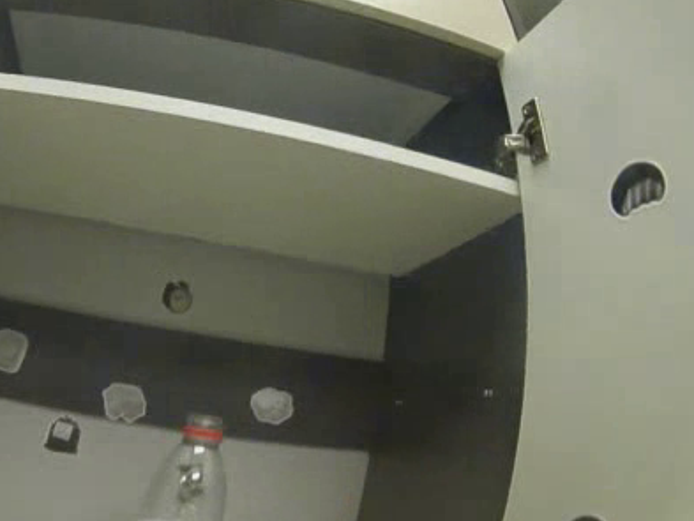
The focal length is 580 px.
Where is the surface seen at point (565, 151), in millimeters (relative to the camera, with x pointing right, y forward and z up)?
(176, 410, 91)

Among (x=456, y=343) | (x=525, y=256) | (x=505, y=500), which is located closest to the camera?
(x=505, y=500)

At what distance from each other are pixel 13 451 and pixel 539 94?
0.619 meters

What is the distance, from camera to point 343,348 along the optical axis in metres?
0.639

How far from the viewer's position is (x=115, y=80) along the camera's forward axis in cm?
53.9

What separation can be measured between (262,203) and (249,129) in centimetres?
13.2

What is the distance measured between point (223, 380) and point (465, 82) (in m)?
0.428

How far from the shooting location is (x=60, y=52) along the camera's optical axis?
48.4 centimetres

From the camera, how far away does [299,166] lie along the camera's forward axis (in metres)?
0.434

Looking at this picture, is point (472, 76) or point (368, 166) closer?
point (368, 166)

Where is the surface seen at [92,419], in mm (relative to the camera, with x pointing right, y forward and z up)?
(-246, 505, -186)

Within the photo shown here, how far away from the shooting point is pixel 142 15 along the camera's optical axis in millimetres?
444

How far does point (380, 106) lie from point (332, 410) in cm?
37.8

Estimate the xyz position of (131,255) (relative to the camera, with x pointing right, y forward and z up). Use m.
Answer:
(-0.229, 0.572, 0.007)

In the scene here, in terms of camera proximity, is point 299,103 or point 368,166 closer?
point 368,166

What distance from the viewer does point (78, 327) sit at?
52.6cm

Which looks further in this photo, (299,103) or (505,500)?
(299,103)

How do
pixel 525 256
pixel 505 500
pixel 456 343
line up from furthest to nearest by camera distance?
pixel 456 343 → pixel 525 256 → pixel 505 500

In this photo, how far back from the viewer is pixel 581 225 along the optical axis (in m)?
0.384

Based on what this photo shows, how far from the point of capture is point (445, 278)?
57.5 centimetres

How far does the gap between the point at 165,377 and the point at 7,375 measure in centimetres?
16.5

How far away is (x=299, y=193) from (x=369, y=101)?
183 millimetres

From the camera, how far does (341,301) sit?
2.149ft
